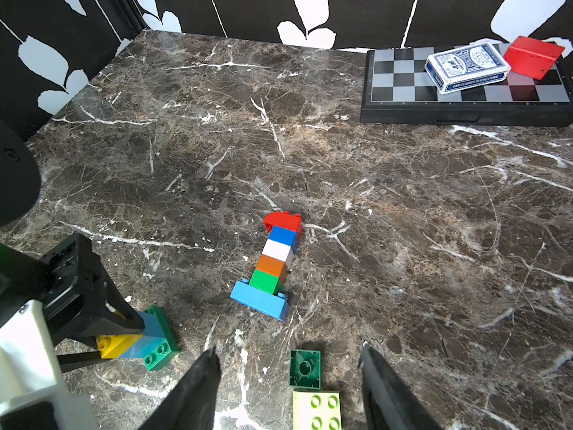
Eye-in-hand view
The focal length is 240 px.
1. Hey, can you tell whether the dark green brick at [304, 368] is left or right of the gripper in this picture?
Right
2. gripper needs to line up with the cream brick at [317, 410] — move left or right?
Right
